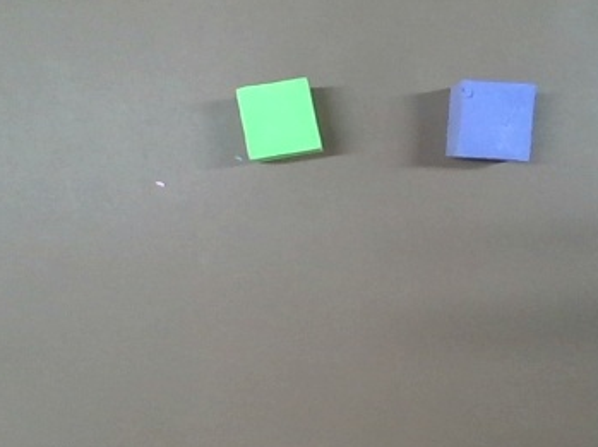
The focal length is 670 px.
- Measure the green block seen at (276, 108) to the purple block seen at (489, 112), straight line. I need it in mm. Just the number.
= 172
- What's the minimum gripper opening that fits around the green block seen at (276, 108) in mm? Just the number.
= 58
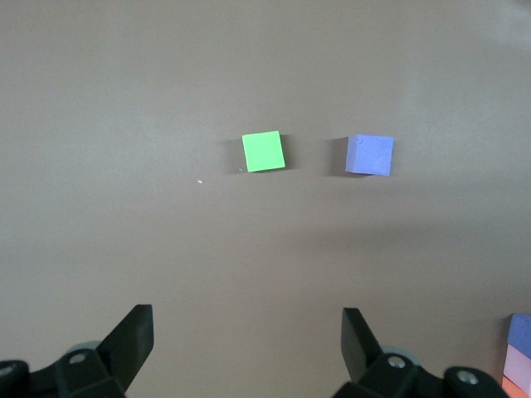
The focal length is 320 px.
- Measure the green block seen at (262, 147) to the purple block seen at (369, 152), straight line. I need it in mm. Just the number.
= 172
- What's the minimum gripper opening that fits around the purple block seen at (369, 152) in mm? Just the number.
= 71
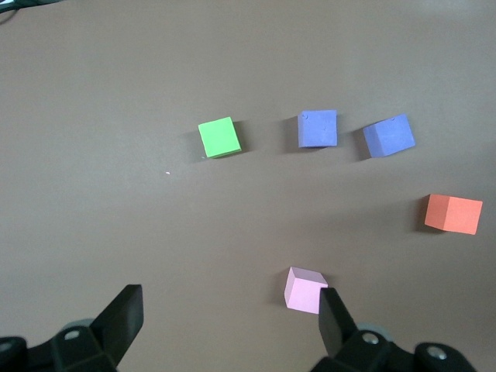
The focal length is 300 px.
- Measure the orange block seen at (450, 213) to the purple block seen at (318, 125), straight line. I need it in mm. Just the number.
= 284
